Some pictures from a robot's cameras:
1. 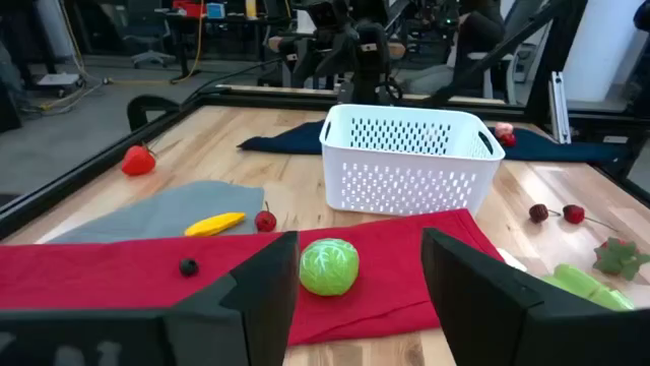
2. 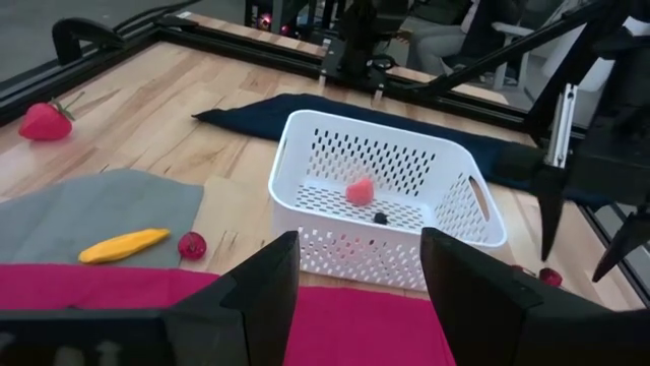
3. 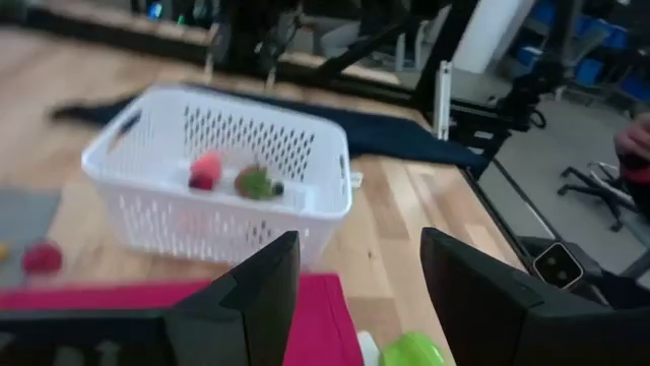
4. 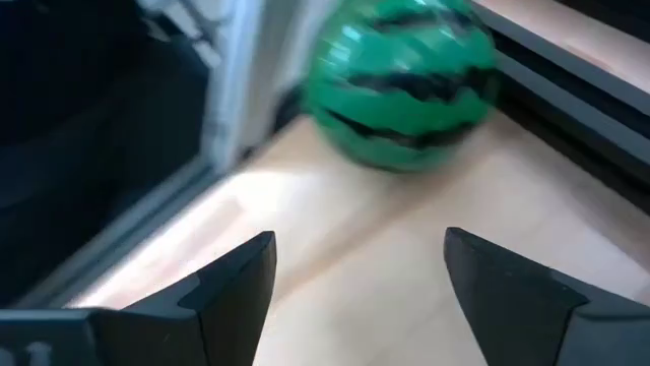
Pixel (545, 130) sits 0.117 m from the camera.
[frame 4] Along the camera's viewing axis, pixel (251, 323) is 0.082 m out.
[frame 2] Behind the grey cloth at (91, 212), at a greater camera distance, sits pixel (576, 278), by 0.078 m.
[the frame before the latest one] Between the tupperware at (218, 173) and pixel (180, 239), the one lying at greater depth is the tupperware at (218, 173).
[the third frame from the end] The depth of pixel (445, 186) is 0.369 m.
